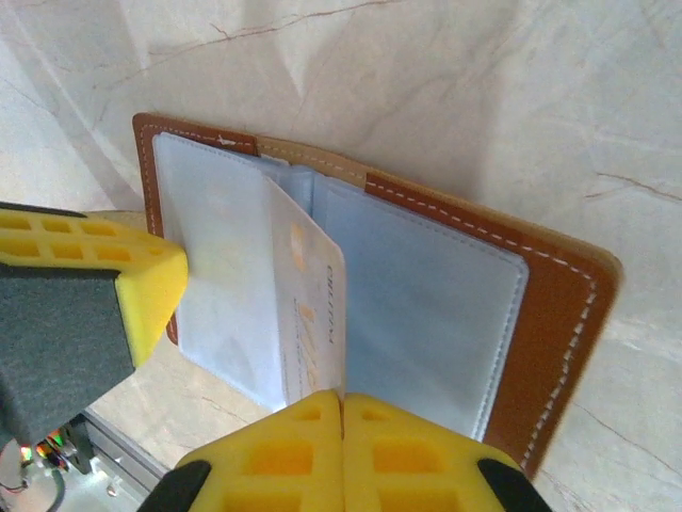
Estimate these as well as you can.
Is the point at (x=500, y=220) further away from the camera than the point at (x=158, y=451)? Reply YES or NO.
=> NO
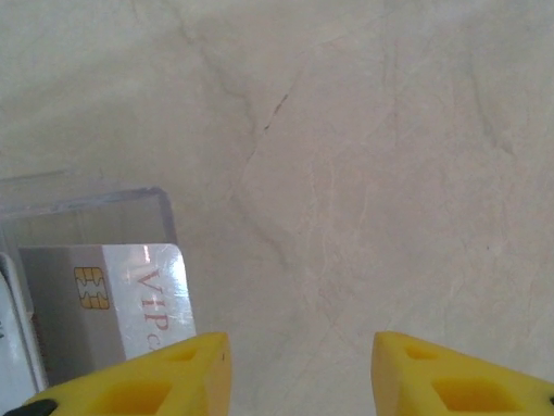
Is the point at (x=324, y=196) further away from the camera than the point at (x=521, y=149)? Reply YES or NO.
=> NO
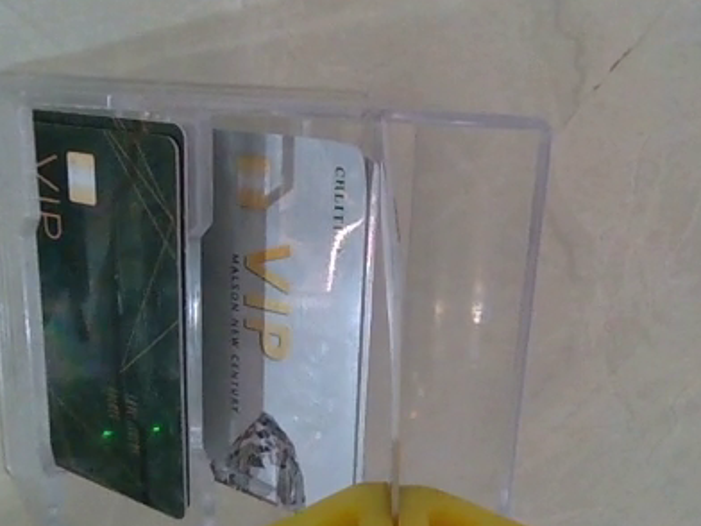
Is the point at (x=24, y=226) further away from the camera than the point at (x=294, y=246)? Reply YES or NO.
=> YES
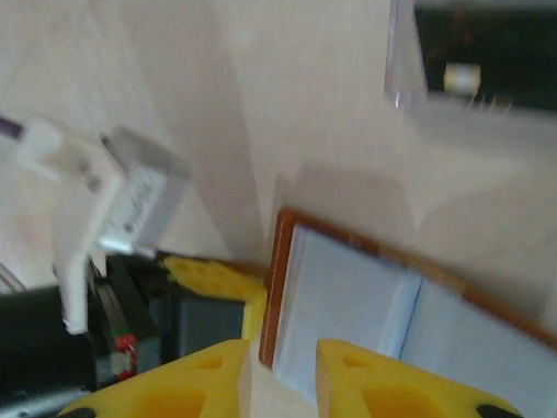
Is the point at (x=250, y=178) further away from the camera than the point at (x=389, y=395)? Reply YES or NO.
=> YES
